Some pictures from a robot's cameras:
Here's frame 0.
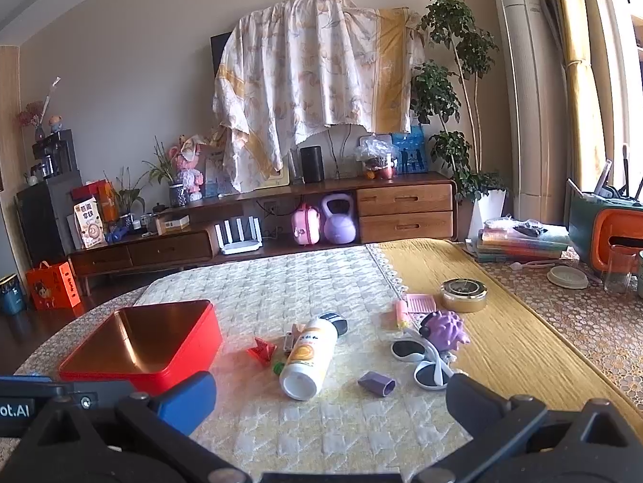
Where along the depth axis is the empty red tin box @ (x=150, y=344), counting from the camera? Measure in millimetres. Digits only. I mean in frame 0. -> 503
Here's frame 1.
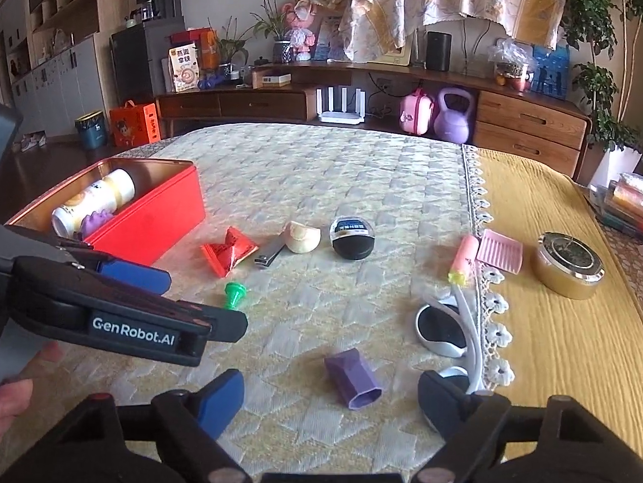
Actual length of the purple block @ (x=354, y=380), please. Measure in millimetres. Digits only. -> 35
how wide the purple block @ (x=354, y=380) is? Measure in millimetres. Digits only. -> 23
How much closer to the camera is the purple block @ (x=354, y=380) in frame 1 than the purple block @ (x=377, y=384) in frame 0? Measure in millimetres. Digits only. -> 169
